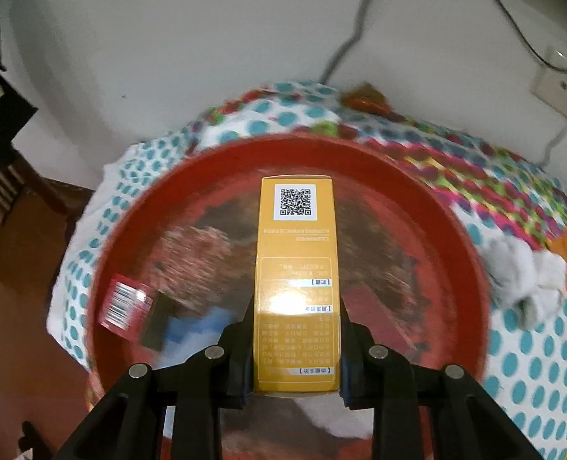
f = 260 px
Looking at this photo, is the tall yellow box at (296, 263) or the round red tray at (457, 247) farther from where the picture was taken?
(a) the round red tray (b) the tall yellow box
(a)
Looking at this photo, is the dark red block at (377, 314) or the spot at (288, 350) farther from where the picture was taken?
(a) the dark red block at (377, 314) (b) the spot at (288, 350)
(a)
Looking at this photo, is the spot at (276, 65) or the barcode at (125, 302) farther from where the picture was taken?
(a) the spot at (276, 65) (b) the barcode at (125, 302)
(a)
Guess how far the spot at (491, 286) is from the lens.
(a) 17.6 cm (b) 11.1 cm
(a)
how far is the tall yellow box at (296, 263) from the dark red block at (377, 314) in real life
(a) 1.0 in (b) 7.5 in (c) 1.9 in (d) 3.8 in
(d)
